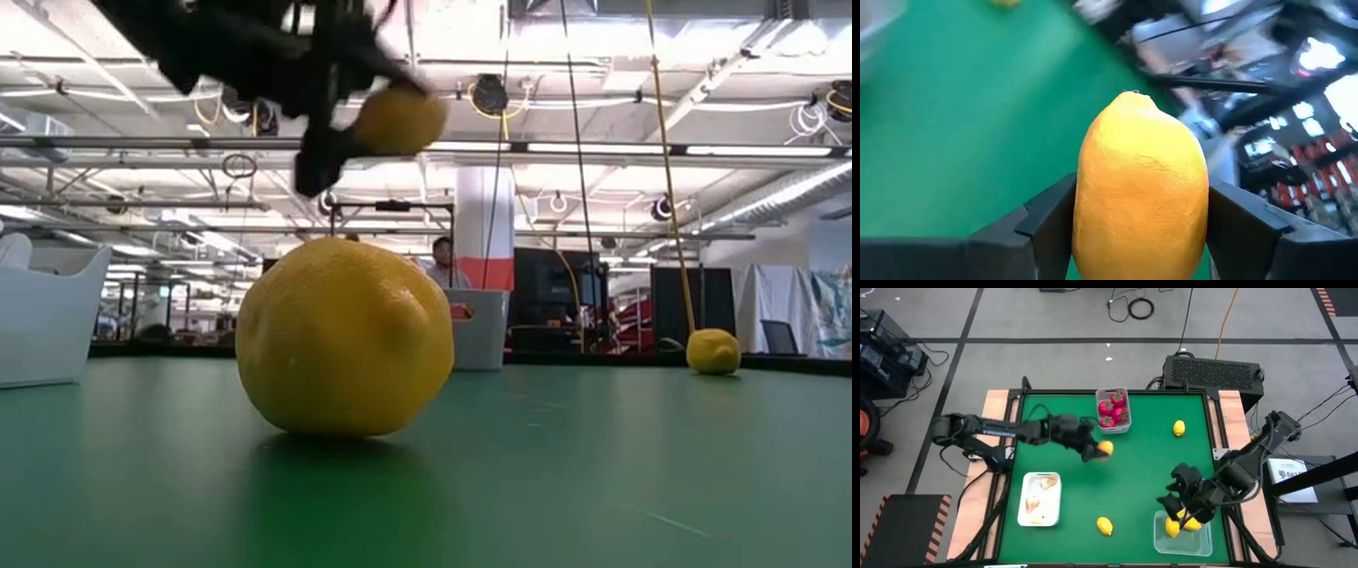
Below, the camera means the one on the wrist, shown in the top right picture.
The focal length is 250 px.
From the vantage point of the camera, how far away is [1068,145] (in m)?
0.325

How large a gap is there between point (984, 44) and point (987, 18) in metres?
0.042

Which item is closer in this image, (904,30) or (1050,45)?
(904,30)

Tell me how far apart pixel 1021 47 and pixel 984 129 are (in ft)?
0.451

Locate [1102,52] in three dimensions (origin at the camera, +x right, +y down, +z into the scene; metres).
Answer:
(-0.016, -0.167, 0.465)

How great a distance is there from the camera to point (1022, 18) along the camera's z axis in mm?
354

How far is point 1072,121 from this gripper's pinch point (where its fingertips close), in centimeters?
24.8

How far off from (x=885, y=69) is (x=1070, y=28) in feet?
0.906

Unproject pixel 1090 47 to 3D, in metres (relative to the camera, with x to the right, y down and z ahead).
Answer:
(-0.036, -0.168, 0.446)

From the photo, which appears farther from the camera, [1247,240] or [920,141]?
[920,141]

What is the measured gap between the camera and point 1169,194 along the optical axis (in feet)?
0.242

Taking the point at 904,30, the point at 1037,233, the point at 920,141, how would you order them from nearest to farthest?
the point at 1037,233, the point at 920,141, the point at 904,30

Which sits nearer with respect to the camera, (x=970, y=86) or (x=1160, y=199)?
(x=1160, y=199)

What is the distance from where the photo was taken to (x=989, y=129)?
259mm

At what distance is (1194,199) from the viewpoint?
0.255 feet

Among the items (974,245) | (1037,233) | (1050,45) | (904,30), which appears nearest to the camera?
(974,245)

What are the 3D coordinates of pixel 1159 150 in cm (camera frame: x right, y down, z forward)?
(1.4, 0.2, 7.6)

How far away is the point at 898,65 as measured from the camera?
0.733 ft

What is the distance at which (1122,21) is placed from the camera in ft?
1.638

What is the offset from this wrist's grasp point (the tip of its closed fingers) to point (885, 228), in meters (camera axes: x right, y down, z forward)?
(-0.171, 0.042, 0.069)

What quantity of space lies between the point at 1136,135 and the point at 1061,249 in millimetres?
43

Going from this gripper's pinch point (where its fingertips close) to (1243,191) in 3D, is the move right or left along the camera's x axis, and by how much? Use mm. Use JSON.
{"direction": "right", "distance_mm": 34}

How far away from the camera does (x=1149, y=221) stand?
0.073 m

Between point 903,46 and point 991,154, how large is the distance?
0.126 m

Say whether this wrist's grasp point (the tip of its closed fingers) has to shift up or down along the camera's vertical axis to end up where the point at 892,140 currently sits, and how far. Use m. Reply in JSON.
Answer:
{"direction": "up", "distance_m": 0.020}

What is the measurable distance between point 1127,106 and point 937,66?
248 millimetres

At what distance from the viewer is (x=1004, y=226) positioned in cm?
6.2
